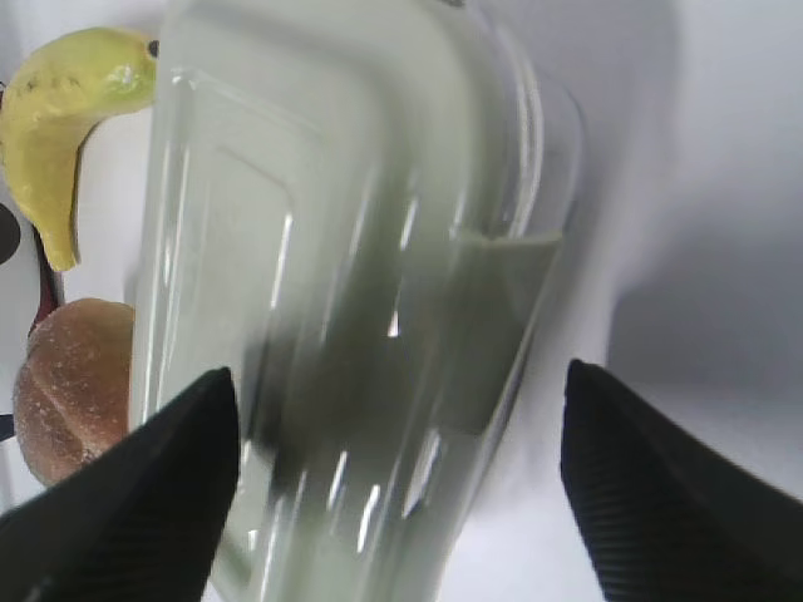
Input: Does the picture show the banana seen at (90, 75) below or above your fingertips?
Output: above
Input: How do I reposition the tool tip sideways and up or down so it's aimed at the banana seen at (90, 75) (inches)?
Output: left 5 in, up 2 in
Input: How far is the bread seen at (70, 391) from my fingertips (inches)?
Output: ~7 in
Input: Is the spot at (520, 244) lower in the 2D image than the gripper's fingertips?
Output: no
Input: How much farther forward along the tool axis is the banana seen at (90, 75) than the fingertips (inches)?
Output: ~6 in
